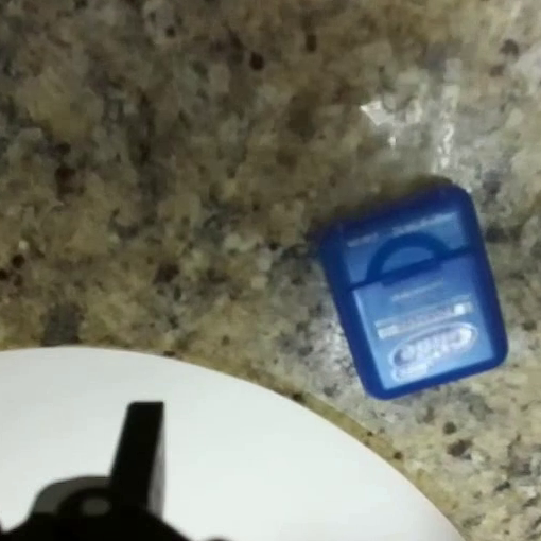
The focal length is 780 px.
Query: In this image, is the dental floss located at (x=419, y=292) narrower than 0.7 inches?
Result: no
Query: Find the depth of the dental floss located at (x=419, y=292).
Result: about 7.8 inches
